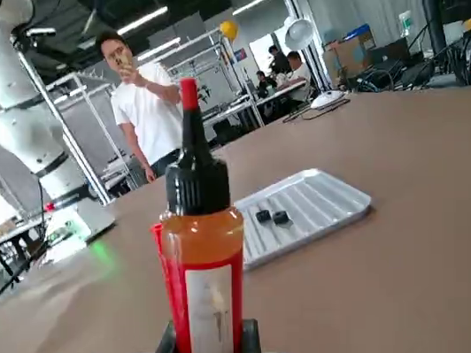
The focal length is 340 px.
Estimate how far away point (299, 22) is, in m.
1.24
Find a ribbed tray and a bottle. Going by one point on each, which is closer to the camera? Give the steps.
Ribbed tray: at (322, 203), depth ≈ 48.8 cm
Bottle: at (200, 225), depth ≈ 11.2 cm
Comparison: 11.2 < 48.8
Answer: bottle
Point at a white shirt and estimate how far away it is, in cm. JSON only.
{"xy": [155, 118], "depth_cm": 223.3}
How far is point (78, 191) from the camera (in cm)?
97.4
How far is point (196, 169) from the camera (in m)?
0.11
